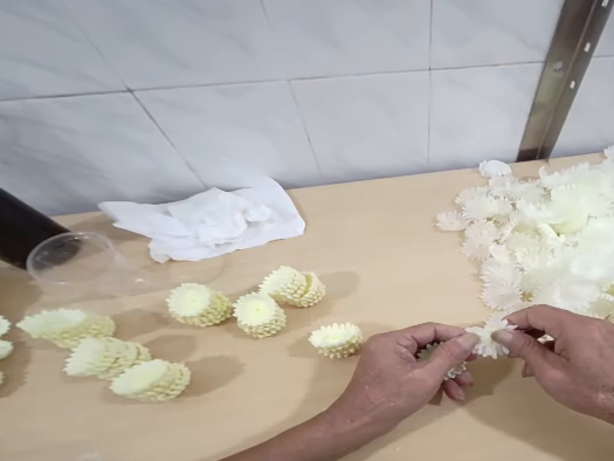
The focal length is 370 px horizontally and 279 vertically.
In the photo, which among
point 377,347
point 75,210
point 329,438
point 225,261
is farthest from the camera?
point 75,210

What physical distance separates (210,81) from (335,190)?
0.179m

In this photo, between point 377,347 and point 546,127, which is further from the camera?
point 546,127

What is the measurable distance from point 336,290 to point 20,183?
1.300ft

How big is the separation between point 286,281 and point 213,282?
4.63 inches

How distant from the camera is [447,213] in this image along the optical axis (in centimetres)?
45.5

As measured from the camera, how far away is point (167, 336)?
1.328 feet

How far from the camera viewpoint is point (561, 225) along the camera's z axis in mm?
363

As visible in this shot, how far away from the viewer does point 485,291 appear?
1.151 ft

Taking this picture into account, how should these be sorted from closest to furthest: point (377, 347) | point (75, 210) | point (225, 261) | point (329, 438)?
point (329, 438), point (377, 347), point (225, 261), point (75, 210)

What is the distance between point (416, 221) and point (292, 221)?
149mm

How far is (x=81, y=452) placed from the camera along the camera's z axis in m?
0.329

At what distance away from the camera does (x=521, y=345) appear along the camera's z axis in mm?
233

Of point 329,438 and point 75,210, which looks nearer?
point 329,438

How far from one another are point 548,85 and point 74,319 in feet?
1.968

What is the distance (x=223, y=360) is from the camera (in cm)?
36.6

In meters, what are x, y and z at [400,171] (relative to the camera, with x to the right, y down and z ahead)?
(0.132, -0.112, 0.553)

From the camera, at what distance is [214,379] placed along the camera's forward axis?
1.153 feet

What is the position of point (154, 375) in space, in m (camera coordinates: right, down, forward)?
(-0.123, 0.156, 0.325)

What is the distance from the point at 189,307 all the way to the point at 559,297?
342mm

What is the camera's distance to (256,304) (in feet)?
1.189

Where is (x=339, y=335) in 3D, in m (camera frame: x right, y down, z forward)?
(0.024, 0.121, 0.324)

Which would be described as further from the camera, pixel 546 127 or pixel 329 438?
pixel 546 127
